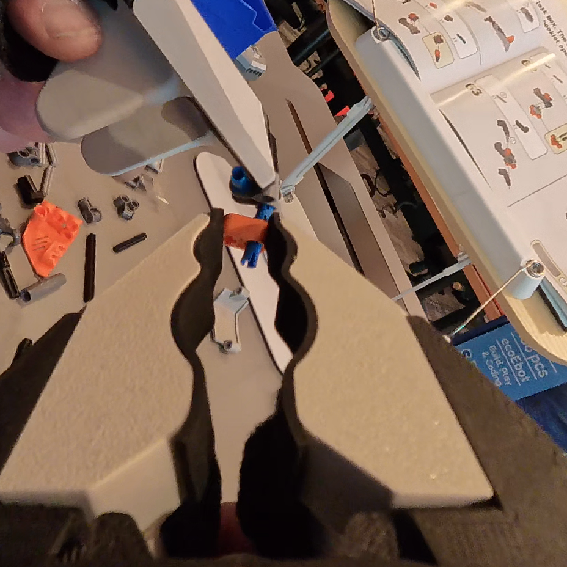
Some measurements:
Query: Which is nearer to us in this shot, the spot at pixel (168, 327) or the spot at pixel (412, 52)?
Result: spot at pixel (168, 327)
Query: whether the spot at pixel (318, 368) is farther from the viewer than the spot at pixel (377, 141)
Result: no
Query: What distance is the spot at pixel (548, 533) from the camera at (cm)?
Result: 6
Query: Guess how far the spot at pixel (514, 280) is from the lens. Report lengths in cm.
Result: 33
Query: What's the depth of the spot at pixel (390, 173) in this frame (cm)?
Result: 215
